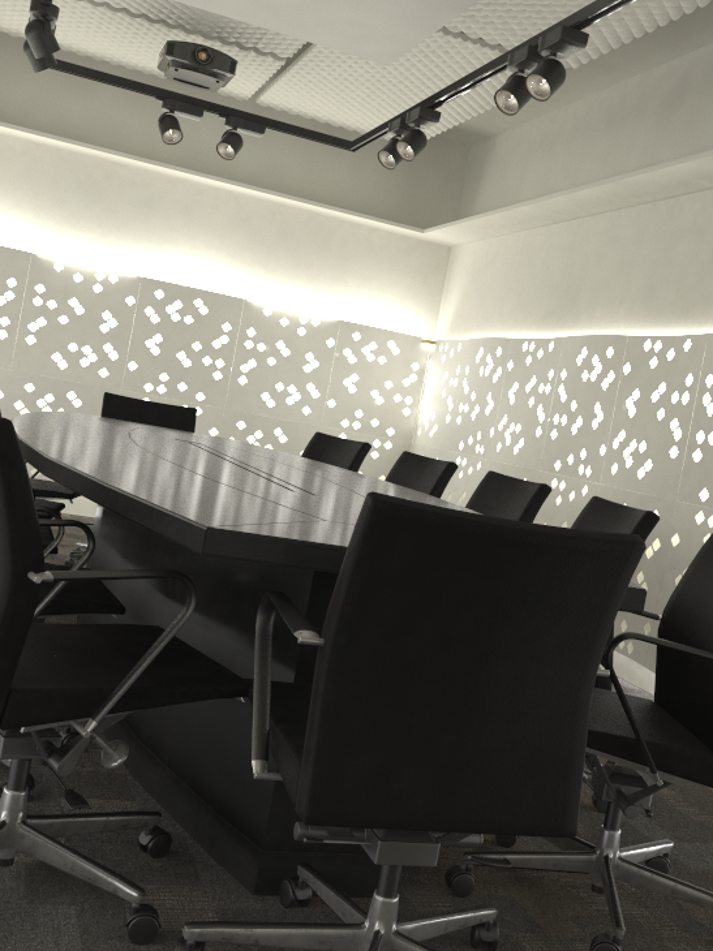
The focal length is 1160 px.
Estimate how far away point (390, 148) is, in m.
4.666
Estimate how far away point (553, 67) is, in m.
3.359
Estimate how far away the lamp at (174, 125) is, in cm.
507.7
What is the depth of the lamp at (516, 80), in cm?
363.0
